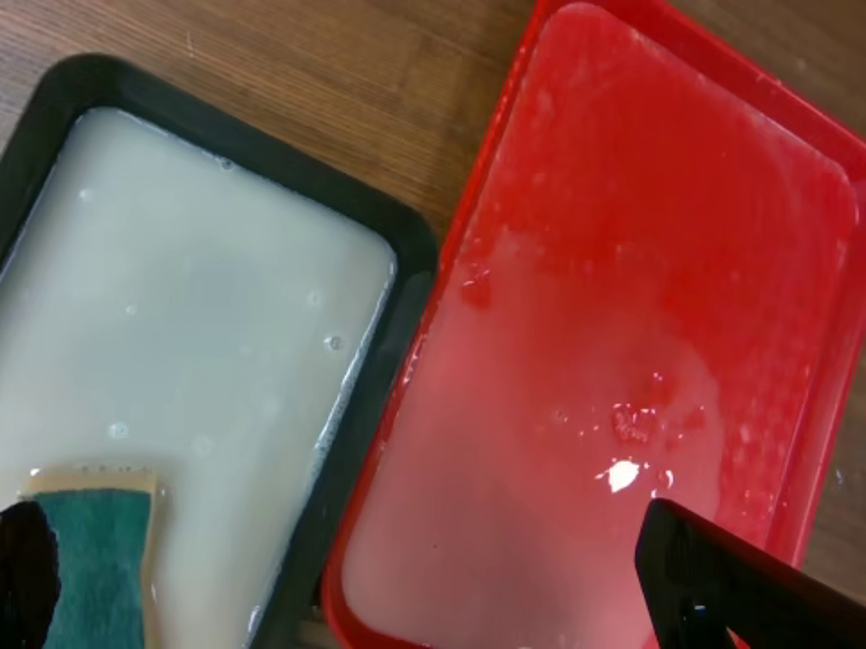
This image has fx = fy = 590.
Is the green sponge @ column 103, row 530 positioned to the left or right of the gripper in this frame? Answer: left
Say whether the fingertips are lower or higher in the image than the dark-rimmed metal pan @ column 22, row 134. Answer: lower
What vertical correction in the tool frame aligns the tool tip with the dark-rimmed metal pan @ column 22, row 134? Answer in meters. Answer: up 0.037 metres
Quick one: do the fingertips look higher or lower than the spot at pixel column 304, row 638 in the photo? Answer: higher
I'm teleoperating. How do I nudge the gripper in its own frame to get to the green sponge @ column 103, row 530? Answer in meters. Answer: left 0.107 metres, down 0.121 metres and forward 0.119 metres
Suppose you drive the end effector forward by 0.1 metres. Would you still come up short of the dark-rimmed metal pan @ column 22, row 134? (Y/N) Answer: Y
